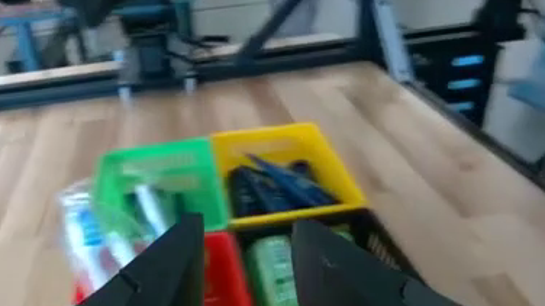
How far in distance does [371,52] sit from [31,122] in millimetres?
574

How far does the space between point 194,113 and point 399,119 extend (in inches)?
11.14

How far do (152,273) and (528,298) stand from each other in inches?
14.86

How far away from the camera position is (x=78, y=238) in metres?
0.311

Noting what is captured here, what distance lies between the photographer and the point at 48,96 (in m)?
0.749

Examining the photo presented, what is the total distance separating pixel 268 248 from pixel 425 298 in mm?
290

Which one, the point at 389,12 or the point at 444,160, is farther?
the point at 389,12

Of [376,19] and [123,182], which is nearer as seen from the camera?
[123,182]

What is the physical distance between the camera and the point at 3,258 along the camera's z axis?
0.419m

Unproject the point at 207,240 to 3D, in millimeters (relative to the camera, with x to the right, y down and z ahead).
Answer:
(-51, 68, 362)

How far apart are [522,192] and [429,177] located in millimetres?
84

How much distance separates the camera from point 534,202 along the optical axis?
0.480m

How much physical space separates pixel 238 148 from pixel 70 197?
21.3 centimetres

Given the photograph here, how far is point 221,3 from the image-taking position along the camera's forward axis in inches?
162.98

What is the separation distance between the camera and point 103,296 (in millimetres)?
65

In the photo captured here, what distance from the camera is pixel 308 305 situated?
9.4 cm

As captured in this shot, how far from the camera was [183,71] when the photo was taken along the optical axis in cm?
79.2

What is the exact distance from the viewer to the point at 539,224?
45.0 centimetres

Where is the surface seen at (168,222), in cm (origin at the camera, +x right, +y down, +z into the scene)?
(-8.1, 5.4, 35.5)

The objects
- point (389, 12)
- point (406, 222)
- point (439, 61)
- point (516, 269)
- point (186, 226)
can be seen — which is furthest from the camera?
point (439, 61)

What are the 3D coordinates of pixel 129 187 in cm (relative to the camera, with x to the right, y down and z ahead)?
(-15.3, 3.7, 48.8)

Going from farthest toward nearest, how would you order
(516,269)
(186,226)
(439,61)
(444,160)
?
(439,61) → (444,160) → (516,269) → (186,226)
